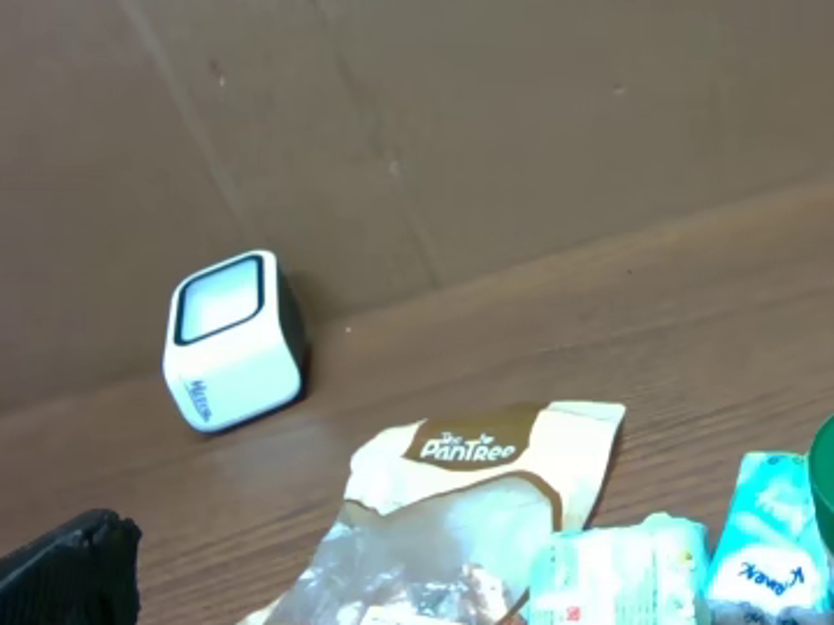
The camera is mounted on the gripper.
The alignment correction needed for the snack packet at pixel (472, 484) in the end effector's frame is 0.030 m left and 0.177 m down.
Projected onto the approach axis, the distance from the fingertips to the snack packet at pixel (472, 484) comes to 0.224 m.
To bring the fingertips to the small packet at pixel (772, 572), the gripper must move 0.084 m right, 0.133 m down and 0.125 m forward.
